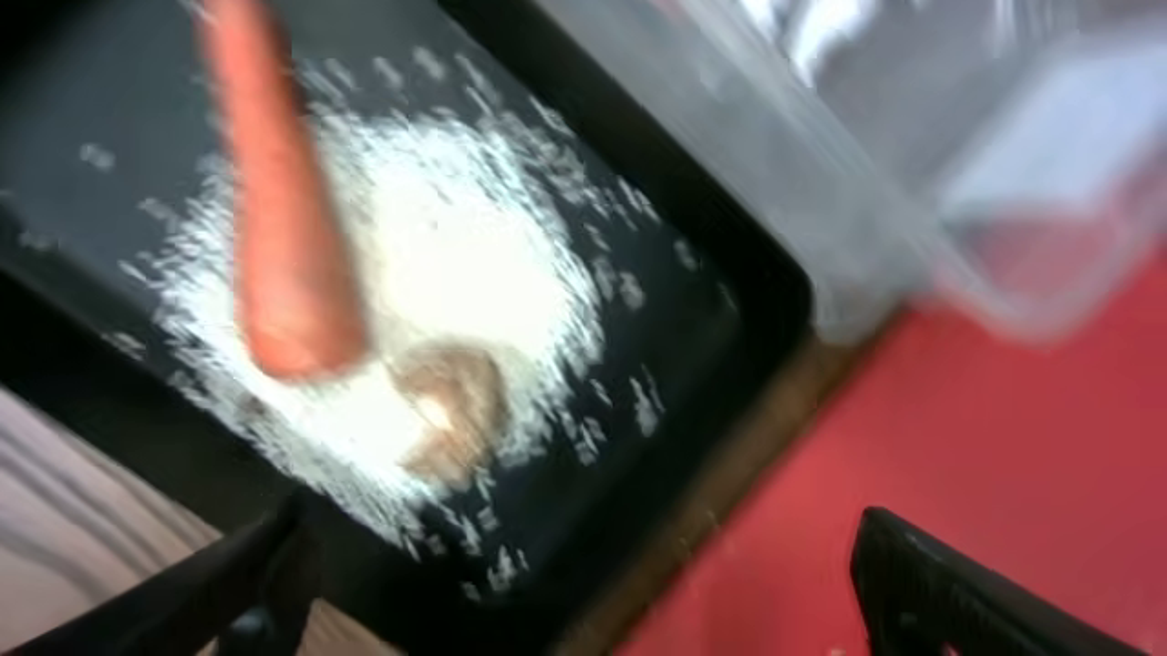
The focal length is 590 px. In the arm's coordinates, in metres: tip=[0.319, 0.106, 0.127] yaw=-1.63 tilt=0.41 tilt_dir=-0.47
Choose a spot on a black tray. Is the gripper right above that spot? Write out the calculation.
Black tray: at (99, 62)
Going straight down, the gripper lands at: (520, 389)
Error right in the image ≈ -0.139 m
Error up in the image ≈ 0.113 m
Image right, in the arm's axes = (cos(yaw), sin(yaw)) = (cos(-1.63), sin(-1.63)) = (-0.059, -0.998)
Image up, in the arm's axes = (-sin(yaw), cos(yaw)) = (0.998, -0.059)
Move = error right * image right + error up * image up = -0.139 * (-0.059, -0.998) + 0.113 * (0.998, -0.059) = (0.121, 0.132) m
Target = tip + move = (0.319, 0.106) + (0.121, 0.132) = (0.440, 0.238) m
Length of the move = sqrt(0.121^2 + 0.132^2) = 0.179 m
Lined up (within 0.02 m)? 0.179 >= 0.02, so no
